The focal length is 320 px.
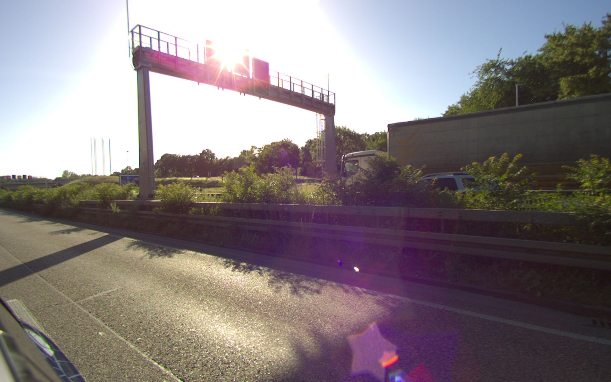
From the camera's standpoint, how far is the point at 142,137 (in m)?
15.7

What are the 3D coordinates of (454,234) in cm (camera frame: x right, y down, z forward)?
(256, 72, 530)

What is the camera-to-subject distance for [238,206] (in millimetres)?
9273

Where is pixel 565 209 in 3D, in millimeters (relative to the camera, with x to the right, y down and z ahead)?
(4251, 311, 5094)

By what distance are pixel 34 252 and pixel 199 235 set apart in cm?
417

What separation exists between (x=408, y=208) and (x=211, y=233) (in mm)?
6018

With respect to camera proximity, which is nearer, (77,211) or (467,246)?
(467,246)

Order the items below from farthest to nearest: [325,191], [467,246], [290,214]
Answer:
[290,214] > [325,191] > [467,246]

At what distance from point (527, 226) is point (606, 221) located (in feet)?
3.97

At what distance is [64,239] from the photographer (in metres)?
10.7

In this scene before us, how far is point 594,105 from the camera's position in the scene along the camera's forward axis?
9.90m

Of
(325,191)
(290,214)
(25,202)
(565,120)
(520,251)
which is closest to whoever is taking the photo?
(520,251)

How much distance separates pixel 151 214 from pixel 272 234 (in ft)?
21.8

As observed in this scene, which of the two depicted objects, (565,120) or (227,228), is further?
(565,120)

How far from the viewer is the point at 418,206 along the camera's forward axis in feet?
20.2

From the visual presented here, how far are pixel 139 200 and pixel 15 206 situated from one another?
29.1 metres

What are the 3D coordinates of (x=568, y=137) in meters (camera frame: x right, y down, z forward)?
(8.69, -1.66, 10.29)

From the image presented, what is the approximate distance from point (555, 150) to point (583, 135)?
2.63 ft

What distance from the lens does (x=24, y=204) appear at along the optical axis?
101ft

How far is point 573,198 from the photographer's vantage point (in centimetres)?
491

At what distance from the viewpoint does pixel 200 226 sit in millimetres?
10613

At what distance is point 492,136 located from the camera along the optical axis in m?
11.7
